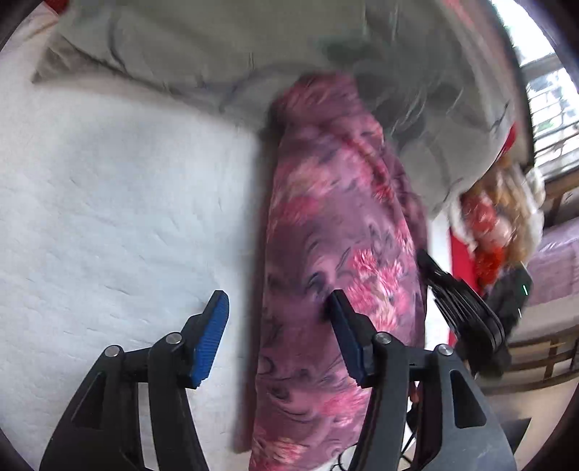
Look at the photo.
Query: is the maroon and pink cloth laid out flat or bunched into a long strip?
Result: bunched into a long strip
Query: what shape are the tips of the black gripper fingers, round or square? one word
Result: round
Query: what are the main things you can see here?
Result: a patterned maroon cloth, white and grey fabric, black grippers
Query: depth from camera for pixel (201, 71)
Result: 12.9 cm
